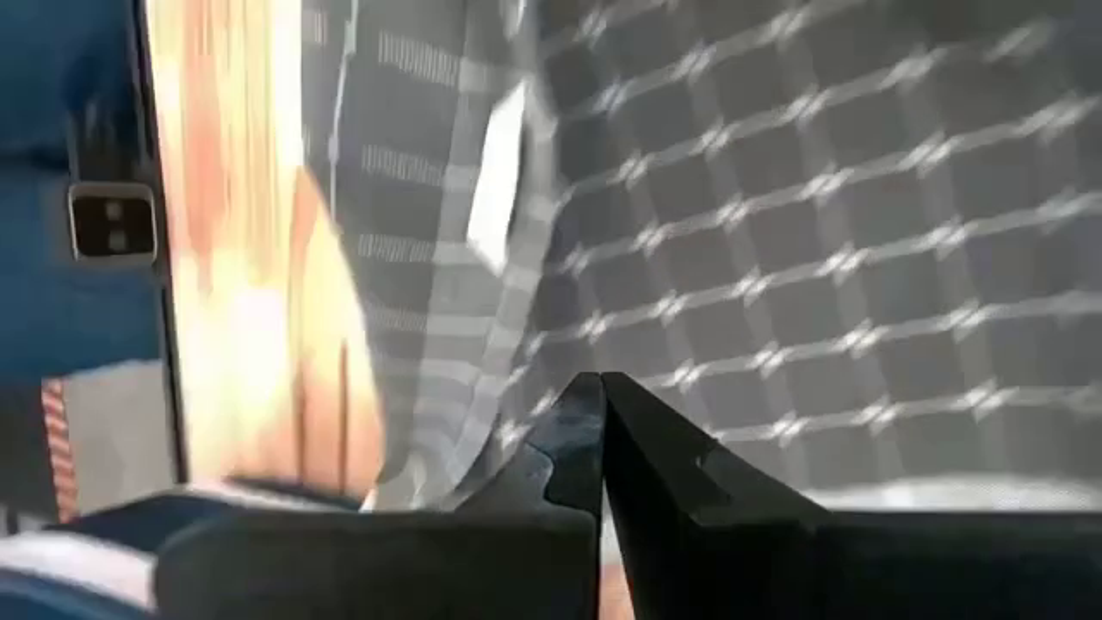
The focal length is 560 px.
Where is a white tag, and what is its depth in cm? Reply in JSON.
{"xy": [500, 174], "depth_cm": 24.2}
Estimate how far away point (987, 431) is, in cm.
18.7
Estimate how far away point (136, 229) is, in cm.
32.9
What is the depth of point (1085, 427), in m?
0.177
